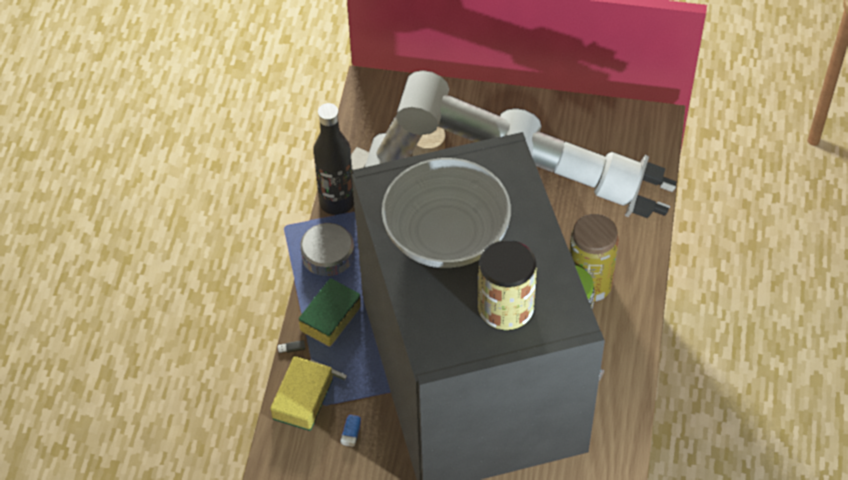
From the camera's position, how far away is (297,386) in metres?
2.456

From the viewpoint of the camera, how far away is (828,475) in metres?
3.222

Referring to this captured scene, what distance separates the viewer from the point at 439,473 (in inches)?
92.48

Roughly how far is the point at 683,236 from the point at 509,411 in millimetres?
1396

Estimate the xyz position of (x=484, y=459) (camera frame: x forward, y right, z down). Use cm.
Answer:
(235.1, 8.7, 31.5)

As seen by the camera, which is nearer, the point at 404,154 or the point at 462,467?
the point at 462,467

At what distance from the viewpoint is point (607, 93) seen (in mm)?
2896

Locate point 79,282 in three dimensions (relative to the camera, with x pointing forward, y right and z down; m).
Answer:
(3.510, -0.737, 0.091)

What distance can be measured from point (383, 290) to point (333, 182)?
0.388 metres

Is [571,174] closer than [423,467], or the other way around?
[423,467]

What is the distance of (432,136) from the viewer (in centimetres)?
271.2

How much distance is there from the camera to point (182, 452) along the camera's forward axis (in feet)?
10.738

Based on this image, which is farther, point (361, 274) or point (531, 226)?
point (361, 274)

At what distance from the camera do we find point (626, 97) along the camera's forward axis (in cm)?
289.6

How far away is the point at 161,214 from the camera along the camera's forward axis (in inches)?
142.13

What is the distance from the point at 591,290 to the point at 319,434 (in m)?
0.461

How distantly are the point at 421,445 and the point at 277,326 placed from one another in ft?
3.975
